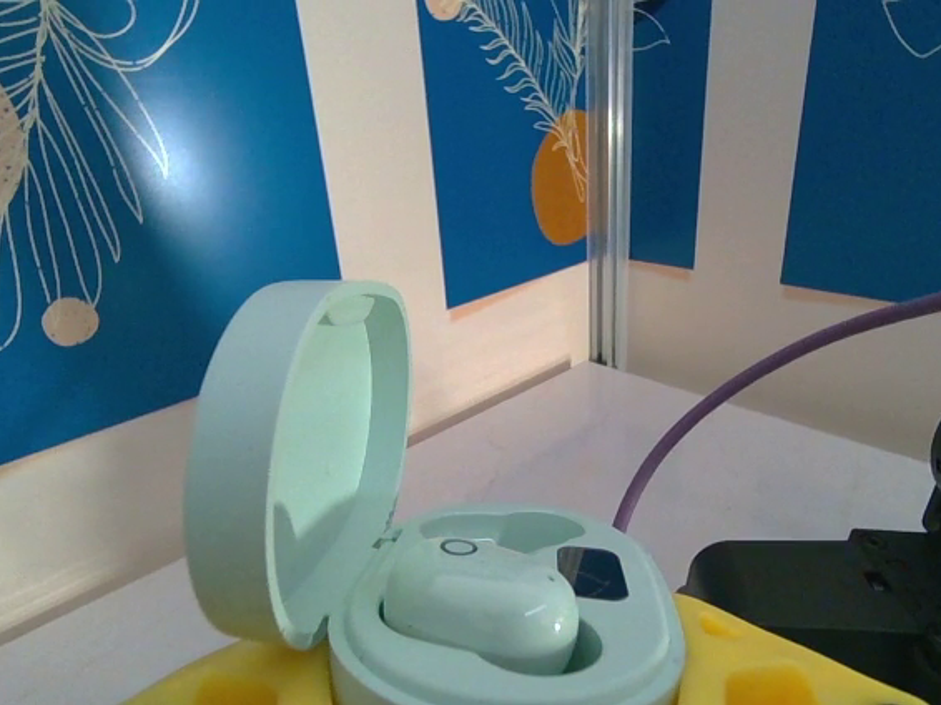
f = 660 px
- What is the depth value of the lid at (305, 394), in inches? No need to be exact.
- 3 inches
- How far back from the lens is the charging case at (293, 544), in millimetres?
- 80 millimetres
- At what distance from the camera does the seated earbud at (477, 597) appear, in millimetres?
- 66 millimetres
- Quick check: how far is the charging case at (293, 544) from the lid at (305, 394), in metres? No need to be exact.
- 0.02 metres
